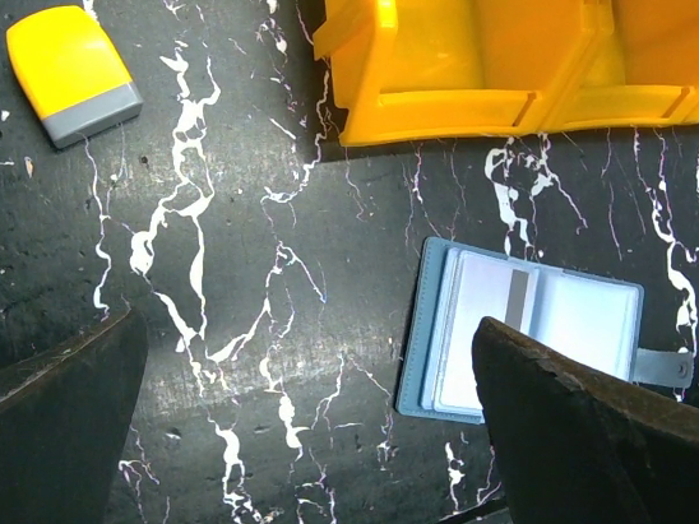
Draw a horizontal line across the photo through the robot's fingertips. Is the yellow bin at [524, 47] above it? Yes.
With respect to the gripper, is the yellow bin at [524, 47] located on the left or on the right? Right for the yellow bin at [524, 47].
